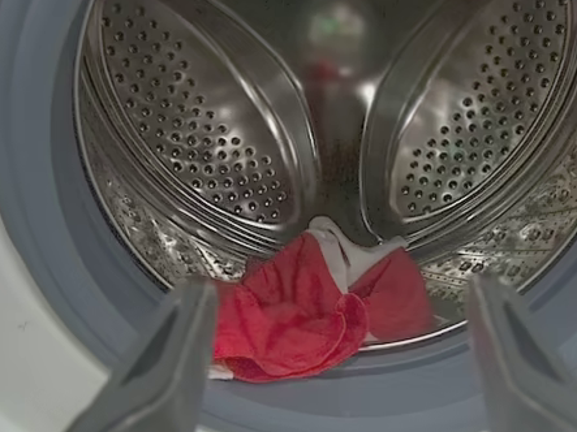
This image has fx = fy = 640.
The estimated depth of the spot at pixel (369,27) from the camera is 0.643m.
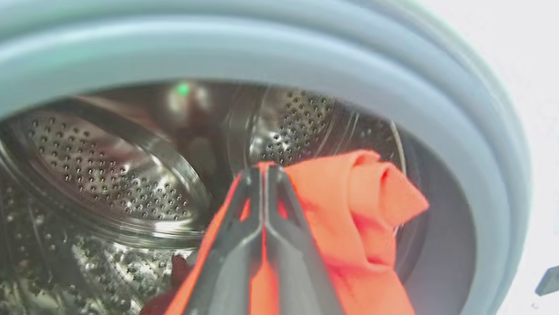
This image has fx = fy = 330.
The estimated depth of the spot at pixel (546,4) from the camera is 0.106m.
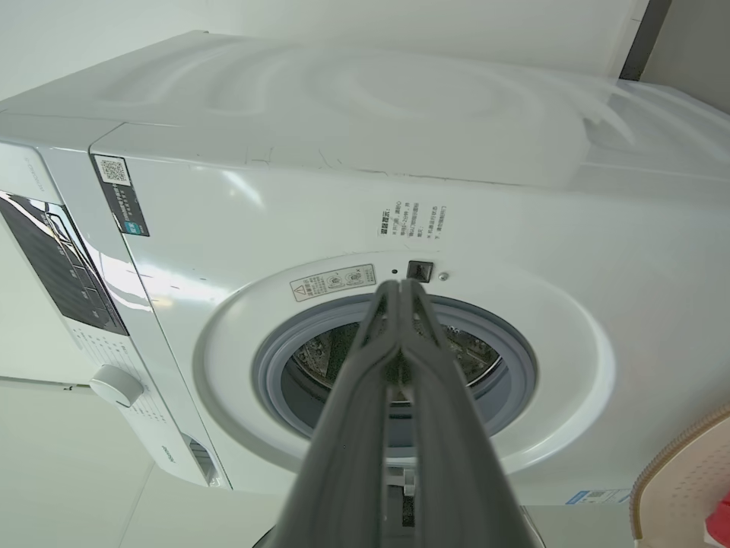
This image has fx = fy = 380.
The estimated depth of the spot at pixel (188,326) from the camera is 0.376m.
